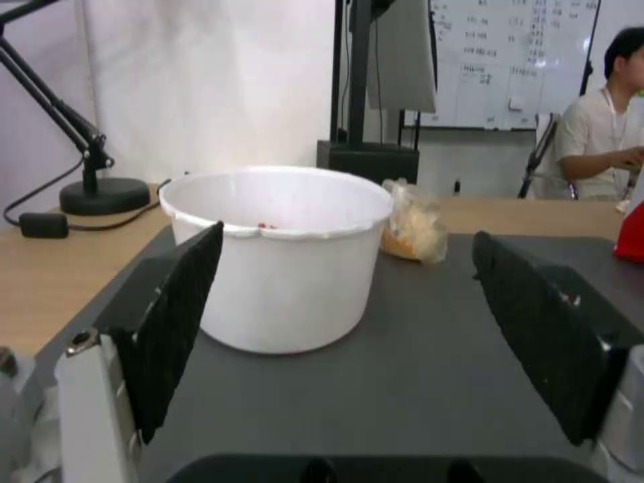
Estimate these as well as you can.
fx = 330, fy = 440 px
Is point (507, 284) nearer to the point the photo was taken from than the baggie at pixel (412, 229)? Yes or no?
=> Yes
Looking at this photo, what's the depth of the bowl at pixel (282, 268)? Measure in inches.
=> Roughly 9.6 in from the viewpoint.
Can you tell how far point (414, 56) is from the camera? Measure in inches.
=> The camera is 66.8 in from point (414, 56).
